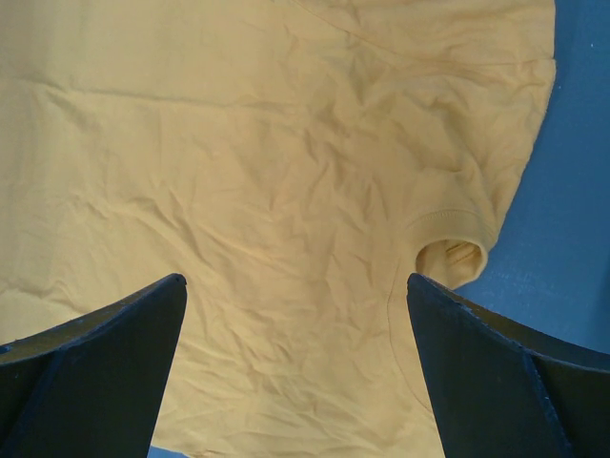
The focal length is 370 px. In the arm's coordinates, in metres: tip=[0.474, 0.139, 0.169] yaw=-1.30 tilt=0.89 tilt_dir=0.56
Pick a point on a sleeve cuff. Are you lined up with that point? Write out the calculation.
Sleeve cuff: at (450, 250)
Where the gripper would land if lowered vertically: (358, 253)
Offset right in the picture ≈ 0.066 m
Offset up in the picture ≈ 0.005 m
Picture right, in the arm's axes = (cos(yaw), sin(yaw)) = (cos(-1.30), sin(-1.30)) = (0.267, -0.964)
Picture up, in the arm's axes = (-sin(yaw), cos(yaw)) = (0.964, 0.267)
Move = offset right · picture right + offset up · picture up = 0.066 · (0.267, -0.964) + 0.005 · (0.964, 0.267) = (0.022, -0.062) m
New position = tip + move = (0.474, 0.139) + (0.022, -0.062) = (0.496, 0.077) m
Distance to move = √(0.022² + (-0.062)²) = 0.066 m
Lined up (within 0.02 m)? 0.066 ≥ 0.02, so no
